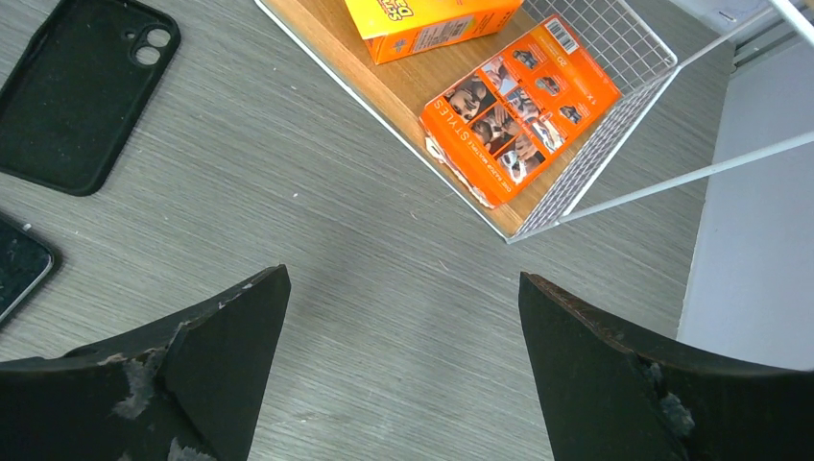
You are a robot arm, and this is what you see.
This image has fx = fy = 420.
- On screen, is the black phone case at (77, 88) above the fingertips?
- Yep.
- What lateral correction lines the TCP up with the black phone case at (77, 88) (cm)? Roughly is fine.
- About 23cm left, I think.
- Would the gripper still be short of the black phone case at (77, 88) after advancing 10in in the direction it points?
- nope
